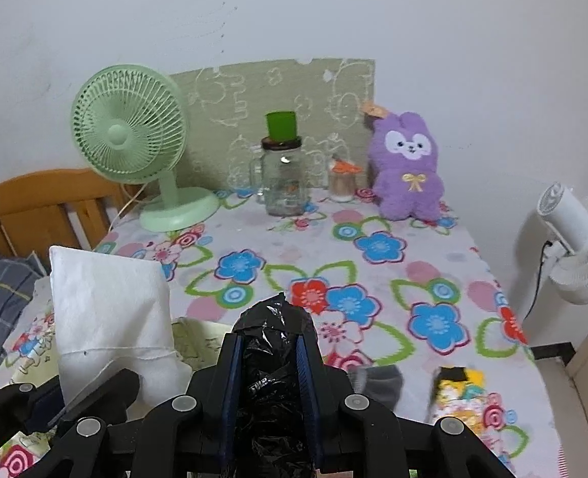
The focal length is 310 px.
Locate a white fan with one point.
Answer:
(585, 241)

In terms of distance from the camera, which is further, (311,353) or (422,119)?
(422,119)

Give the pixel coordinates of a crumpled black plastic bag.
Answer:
[271,429]

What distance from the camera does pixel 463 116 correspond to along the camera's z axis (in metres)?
0.575

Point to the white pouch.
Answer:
[108,301]

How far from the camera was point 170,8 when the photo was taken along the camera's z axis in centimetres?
49.2

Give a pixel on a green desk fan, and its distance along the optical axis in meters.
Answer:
[138, 144], 0.435 meters

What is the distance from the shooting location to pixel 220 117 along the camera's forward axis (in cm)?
62.7

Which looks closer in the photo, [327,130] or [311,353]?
[311,353]

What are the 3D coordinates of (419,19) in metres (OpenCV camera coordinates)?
(0.259, -0.443, 0.479)

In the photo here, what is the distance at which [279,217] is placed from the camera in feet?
1.891

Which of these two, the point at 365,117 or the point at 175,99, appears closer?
the point at 175,99

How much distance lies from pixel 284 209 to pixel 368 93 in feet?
0.980

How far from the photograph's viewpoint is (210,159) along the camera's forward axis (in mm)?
680

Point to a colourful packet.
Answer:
[459,388]

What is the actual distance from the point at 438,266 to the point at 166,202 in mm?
513

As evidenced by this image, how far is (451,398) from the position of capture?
0.232 metres

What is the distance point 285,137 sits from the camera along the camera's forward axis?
0.515 m

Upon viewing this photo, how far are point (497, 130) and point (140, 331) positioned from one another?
2.493ft

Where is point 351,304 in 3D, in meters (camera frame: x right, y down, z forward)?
(0.072, 0.080, 0.378)

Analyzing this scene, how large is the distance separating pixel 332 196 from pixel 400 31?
0.383 meters

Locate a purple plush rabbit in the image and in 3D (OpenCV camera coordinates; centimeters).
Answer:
(408, 169), at (20.6, -12.6, 52.8)

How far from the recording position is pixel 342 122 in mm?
618
